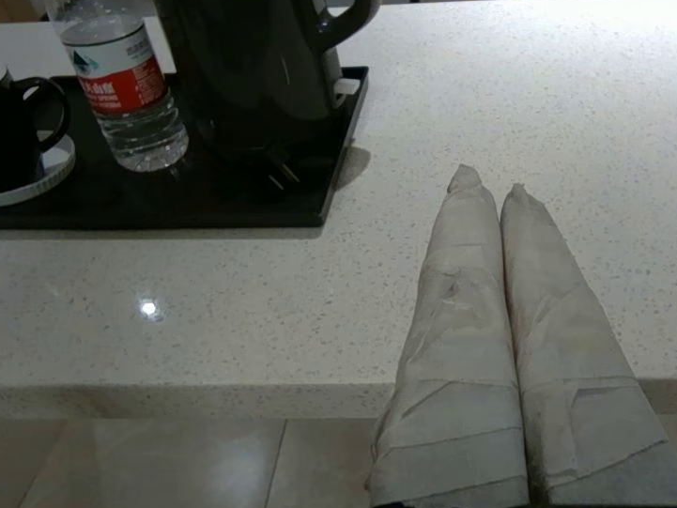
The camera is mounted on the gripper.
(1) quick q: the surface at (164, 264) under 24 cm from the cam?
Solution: nope
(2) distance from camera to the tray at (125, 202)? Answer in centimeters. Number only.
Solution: 53.4
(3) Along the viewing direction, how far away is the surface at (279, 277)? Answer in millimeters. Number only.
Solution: 436
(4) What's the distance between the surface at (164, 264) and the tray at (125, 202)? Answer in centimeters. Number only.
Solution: 9.4
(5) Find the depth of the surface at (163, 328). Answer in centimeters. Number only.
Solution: 42.2
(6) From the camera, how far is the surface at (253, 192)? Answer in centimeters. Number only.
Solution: 51.3
